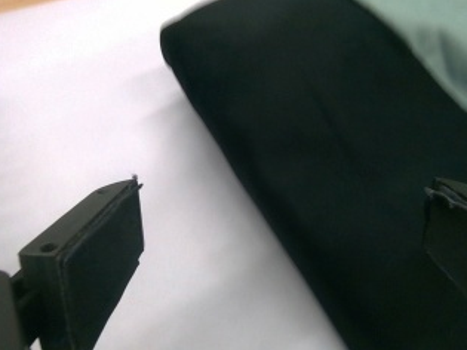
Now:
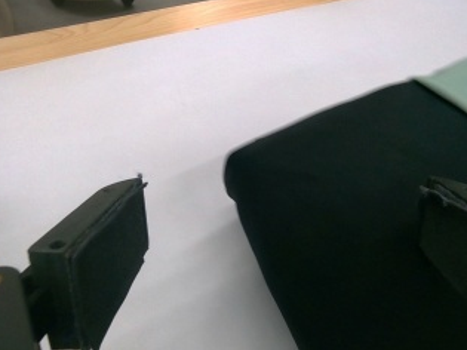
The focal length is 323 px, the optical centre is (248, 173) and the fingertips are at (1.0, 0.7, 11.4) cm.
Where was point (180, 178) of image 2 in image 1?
[135, 82]
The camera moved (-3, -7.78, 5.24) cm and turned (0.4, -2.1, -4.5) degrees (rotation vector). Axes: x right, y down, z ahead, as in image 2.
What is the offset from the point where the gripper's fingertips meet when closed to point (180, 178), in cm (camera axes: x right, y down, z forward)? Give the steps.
Match in image 1: (135, 82)
Lens distortion: small
Corrected for the turn = (135, 82) rotated by (-0.4, 2.1, 4.5) degrees = (156, 77)
Parallax in y = 77 − 178 = -101 px
Pixels from centre = 77 − 173 = -96 px
Depth = (focal length × move down − pixels from centre × move ahead) ÷ parallax = (323 × (-7.78) − (-96) × 5.24) ÷ (-101) = (-2512.94 − (-503.04)) ÷ (-101) = -2009.9 ÷ (-101) = 19.9 cm
Right of the camera = (x − centre x) × depth ÷ focal length = (180 − 248) × 19.9 ÷ 323 = -4.2 cm
Down from the camera = (y − centre y) × depth ÷ focal length = (178 − 173) × 19.9 ÷ 323 = 0.3 cm
Offset = (right, down, depth) − fingertips = (-4.2, 0.3, 19.9) − (1.0, 0.7, 11.4) = (-5.2, -0.4, 8.5) cm
Between the fingers? no
